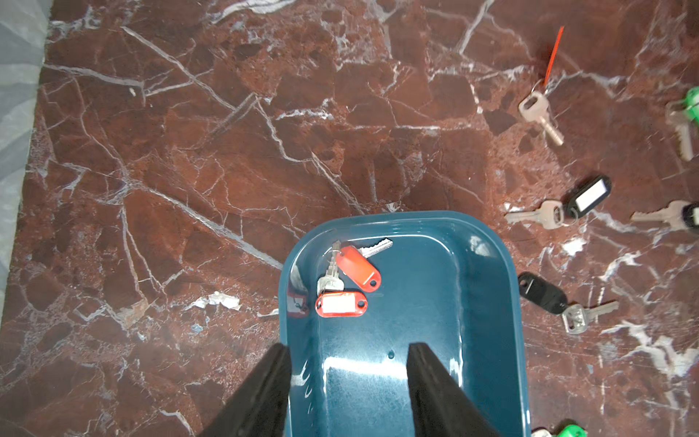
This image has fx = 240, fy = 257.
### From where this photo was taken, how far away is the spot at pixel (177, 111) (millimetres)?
Roughly 244 mm

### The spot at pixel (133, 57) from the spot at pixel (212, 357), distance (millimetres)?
Roughly 290 mm

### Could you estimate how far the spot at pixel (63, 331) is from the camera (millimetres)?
Roughly 242 mm

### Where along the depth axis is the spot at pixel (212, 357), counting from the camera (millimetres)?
Roughly 237 mm

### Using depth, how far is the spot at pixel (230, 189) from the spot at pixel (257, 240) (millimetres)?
Roughly 55 mm

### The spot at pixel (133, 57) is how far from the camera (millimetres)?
Roughly 246 mm

